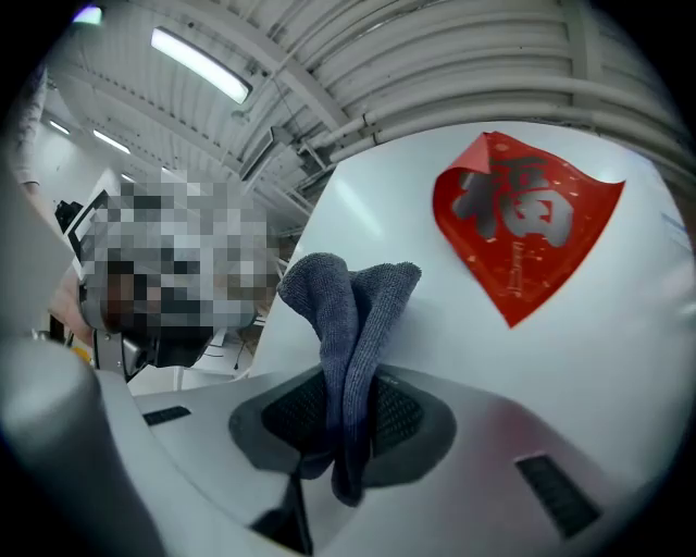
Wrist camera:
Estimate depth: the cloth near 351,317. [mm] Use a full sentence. The distance between the lens and the cloth near 351,317 is 89 mm.
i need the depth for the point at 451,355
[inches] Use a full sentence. The estimated depth of the point at 451,355 from the camera is 3.4 in.
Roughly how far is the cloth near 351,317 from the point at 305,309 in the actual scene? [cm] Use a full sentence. The real-world distance between the cloth near 351,317 and the point at 305,309 is approximately 3.0 cm.
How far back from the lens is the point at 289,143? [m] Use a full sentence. In this image, the depth of the point at 289,143 is roughly 1.381 m.
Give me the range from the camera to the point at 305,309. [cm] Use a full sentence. The camera is separated from the point at 305,309 by 9.8 cm.
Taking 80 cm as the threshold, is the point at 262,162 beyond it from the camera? yes
